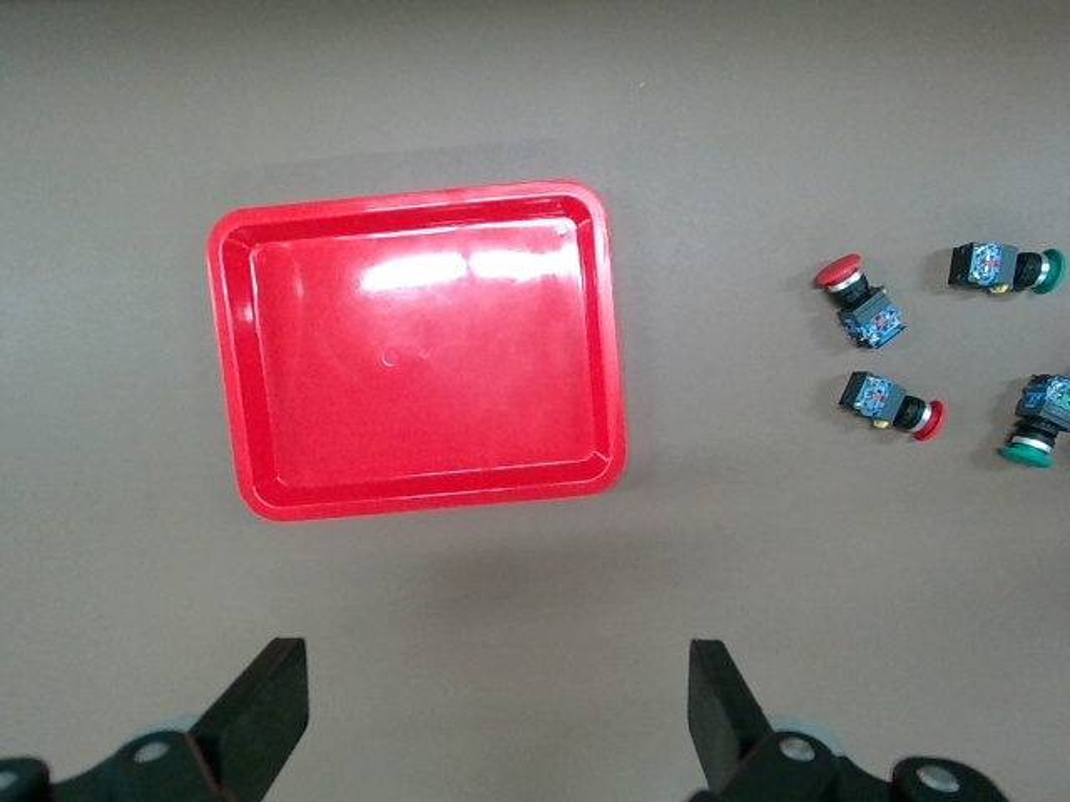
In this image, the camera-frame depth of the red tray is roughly 22.4 inches.
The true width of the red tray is 12.9 inches.
